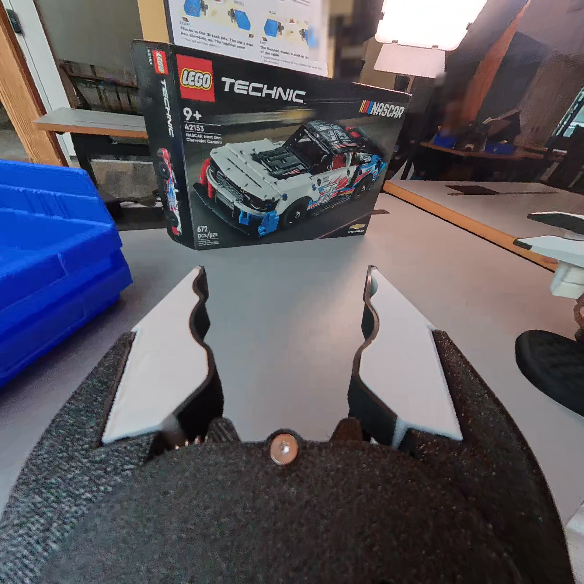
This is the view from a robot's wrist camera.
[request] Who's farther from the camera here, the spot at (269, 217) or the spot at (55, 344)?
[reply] Comparing the spot at (269, 217) with the spot at (55, 344), the object at greater depth is the spot at (269, 217).
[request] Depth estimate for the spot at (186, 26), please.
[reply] Looking through the camera, the spot at (186, 26) is about 0.394 m away.
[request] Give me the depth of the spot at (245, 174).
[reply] The range from the camera to the spot at (245, 174) is 0.383 m.
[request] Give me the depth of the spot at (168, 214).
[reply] Looking through the camera, the spot at (168, 214) is about 0.416 m away.
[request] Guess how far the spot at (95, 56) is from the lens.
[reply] In this image, the depth of the spot at (95, 56) is roughly 2.545 m.
